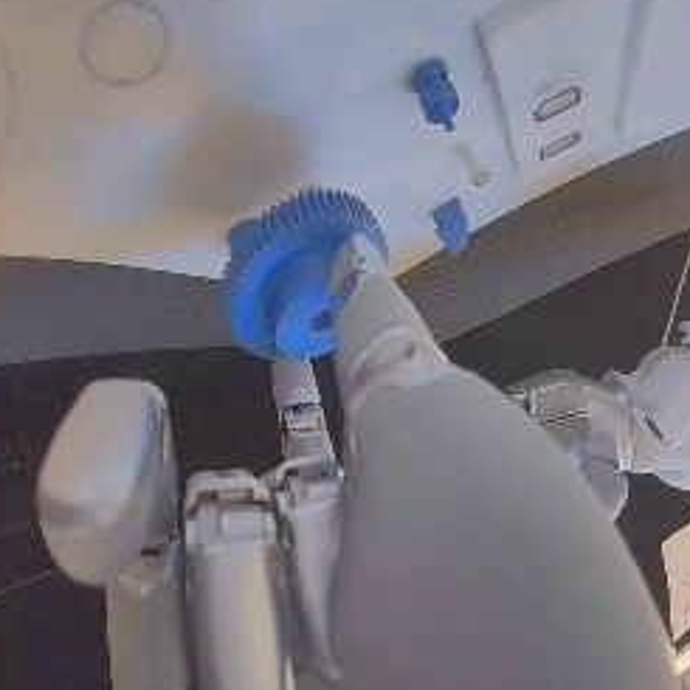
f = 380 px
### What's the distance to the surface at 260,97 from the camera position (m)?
0.120

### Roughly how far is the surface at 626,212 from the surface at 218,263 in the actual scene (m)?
0.392

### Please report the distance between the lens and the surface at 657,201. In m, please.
0.317

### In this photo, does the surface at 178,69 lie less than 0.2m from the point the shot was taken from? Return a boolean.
True

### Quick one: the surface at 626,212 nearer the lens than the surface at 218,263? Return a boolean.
False

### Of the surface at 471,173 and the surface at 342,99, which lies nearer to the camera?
surface at 342,99

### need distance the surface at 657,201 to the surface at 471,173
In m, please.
0.308

